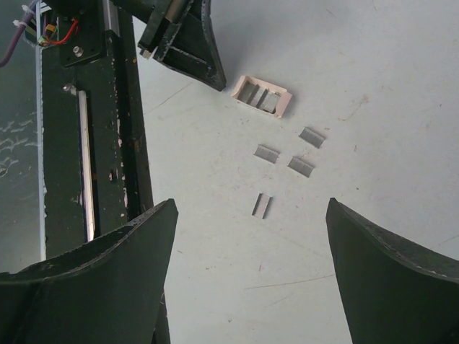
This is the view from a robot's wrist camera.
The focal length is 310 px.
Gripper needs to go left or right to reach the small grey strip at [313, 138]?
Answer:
right
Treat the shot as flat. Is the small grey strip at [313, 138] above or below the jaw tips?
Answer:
above
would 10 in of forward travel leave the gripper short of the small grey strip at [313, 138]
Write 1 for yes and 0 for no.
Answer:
0
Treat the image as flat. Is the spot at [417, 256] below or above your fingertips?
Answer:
below
